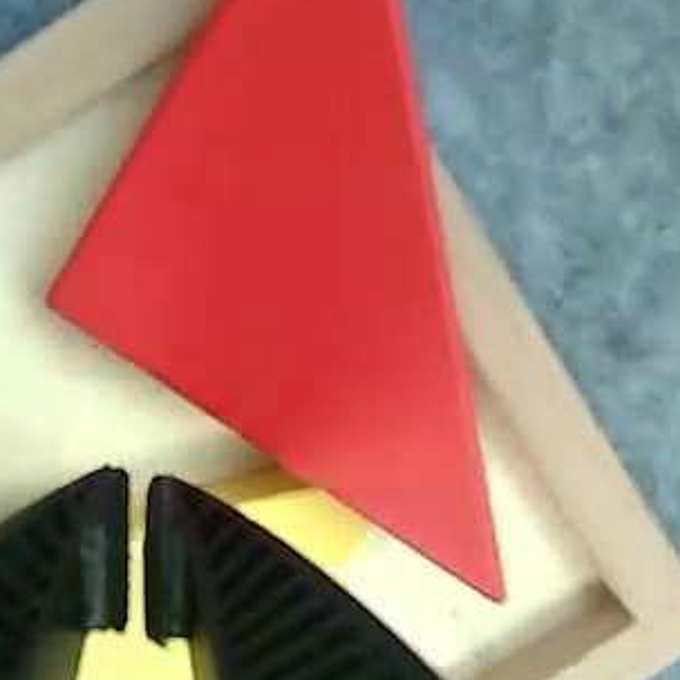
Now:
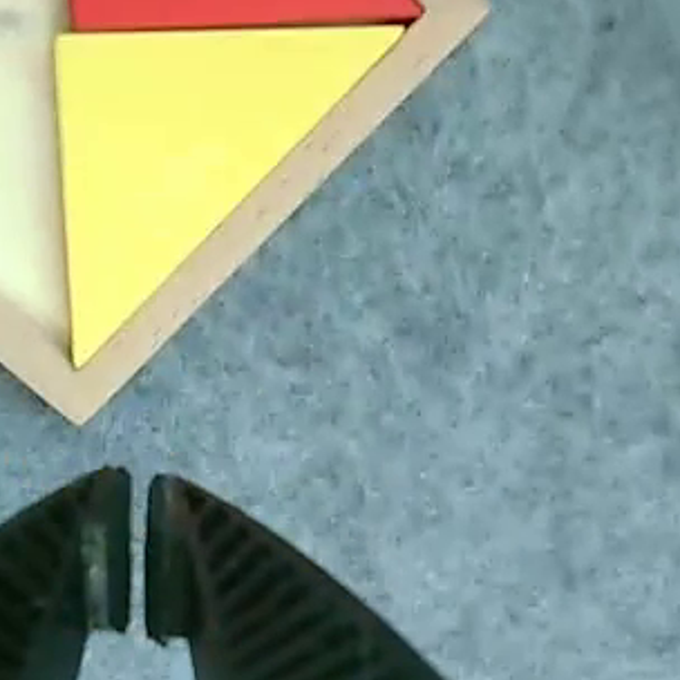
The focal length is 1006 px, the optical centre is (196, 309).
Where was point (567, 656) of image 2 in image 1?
out of view
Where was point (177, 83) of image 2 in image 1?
out of view
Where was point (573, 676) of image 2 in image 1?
out of view
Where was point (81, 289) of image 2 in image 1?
out of view
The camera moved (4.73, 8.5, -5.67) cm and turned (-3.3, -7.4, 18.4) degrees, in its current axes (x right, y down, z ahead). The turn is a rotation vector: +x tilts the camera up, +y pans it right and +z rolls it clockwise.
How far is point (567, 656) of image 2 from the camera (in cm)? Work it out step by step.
Match in image 1: out of view, so can't triangulate
Estimated depth ≈ 24.6 cm
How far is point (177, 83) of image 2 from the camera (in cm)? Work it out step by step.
Match in image 1: out of view, so can't triangulate
Estimated depth ≈ 19.6 cm
